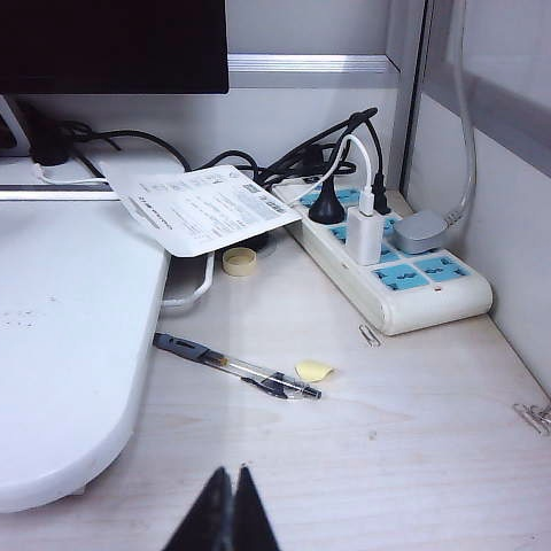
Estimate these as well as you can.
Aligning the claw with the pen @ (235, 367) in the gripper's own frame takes 29mm to the left and 172mm down.
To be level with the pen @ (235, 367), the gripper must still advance 222mm.
